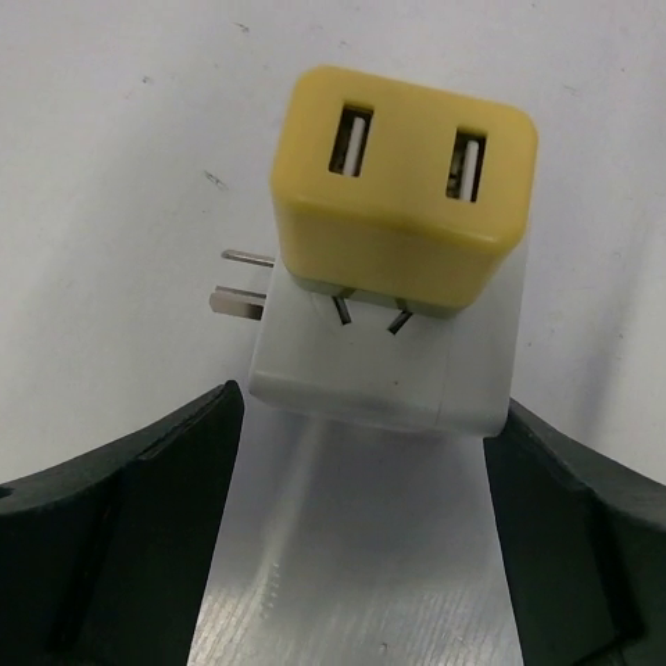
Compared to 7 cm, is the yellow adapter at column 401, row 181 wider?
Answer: no
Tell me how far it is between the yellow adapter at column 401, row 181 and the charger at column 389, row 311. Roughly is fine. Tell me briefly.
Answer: About 4 cm, straight-line.
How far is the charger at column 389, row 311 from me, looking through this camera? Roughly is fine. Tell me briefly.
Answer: Roughly 12 cm from the viewpoint.
